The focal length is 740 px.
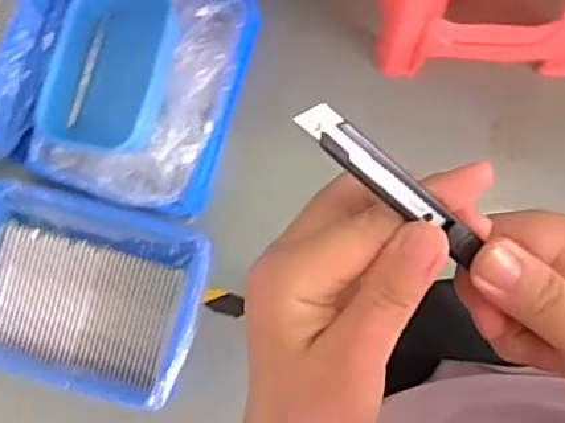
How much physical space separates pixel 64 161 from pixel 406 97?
59.8 cm

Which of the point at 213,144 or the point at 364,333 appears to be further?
the point at 213,144

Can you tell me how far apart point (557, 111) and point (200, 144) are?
603mm

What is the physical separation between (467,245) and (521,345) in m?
0.049

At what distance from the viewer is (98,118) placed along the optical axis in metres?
1.247

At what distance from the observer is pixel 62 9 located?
123.9cm

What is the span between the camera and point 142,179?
124.9cm

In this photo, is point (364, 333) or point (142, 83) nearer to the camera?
point (364, 333)

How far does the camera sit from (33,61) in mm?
1224

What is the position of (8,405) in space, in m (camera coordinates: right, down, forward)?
(-0.630, 0.446, 1.722)

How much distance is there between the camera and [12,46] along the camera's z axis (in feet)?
3.888

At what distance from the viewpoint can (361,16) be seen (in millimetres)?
1293

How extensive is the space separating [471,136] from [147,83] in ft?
1.831

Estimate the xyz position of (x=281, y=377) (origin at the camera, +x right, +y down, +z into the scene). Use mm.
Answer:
(0, 55, 246)

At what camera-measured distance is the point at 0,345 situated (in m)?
1.295

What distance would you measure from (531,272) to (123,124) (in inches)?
42.02

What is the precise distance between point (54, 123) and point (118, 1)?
0.228 m

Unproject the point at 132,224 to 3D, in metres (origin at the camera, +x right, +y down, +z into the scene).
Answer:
(-0.256, 0.022, 1.279)

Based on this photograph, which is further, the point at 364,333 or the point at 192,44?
the point at 192,44

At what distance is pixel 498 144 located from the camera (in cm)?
127.0

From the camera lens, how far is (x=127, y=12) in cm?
123.8
